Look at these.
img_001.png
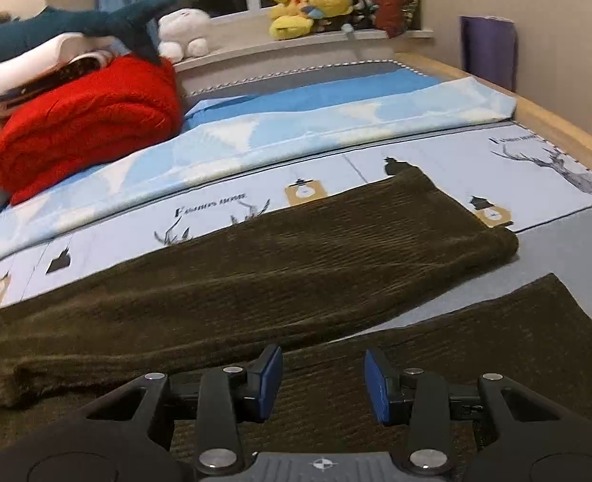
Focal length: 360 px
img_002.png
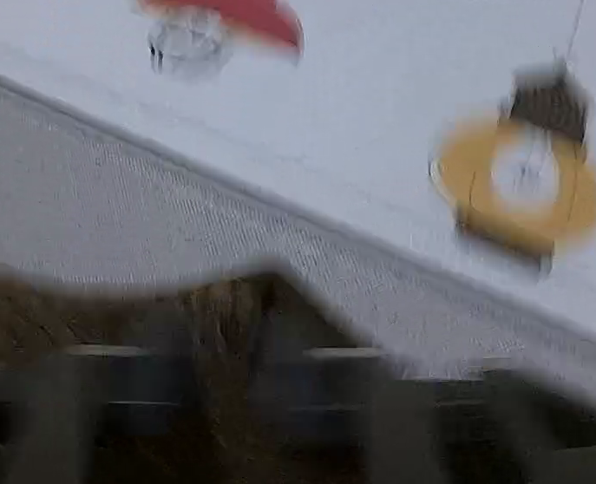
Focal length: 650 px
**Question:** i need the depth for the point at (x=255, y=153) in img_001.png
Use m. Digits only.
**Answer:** 0.692

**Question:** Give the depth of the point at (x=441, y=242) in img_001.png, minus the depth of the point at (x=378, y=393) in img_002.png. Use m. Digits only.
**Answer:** 0.310

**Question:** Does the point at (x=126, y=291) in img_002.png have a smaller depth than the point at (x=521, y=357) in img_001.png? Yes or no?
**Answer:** Yes

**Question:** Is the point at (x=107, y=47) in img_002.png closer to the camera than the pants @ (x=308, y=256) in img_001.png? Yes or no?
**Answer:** Yes

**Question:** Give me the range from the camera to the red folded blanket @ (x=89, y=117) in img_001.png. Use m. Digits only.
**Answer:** 0.736

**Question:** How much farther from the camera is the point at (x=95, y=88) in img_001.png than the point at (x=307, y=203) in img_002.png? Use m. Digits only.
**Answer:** 0.504

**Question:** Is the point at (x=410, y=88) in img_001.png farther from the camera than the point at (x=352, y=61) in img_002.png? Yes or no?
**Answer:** Yes

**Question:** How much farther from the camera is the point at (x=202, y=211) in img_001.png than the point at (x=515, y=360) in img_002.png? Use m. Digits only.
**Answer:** 0.368

